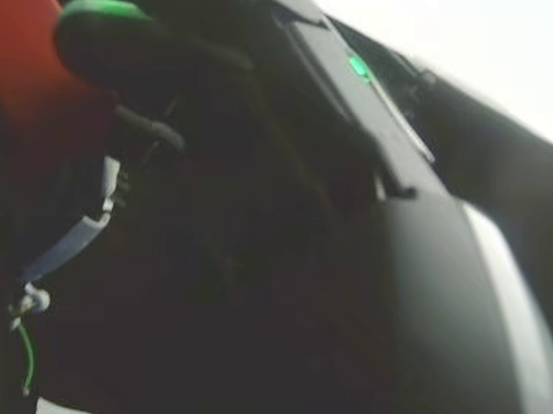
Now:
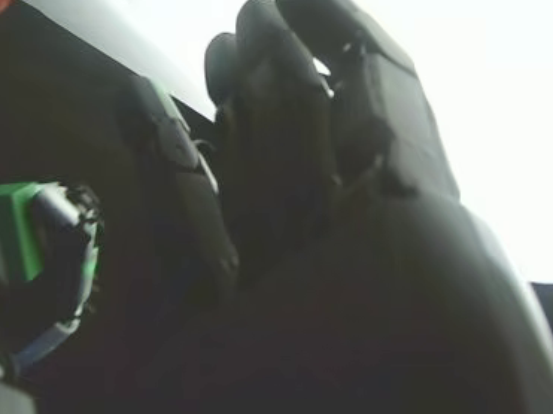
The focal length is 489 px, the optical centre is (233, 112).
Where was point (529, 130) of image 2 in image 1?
out of view
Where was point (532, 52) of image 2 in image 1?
out of view
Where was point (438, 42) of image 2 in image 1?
out of view
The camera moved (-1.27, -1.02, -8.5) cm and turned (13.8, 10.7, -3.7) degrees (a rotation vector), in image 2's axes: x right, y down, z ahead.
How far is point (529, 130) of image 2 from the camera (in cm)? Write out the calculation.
Match in image 1: out of view, so can't triangulate
Estimated depth: about 52.8 cm
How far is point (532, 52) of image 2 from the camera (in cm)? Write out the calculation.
Match in image 1: out of view, so can't triangulate
Estimated depth: about 46.6 cm
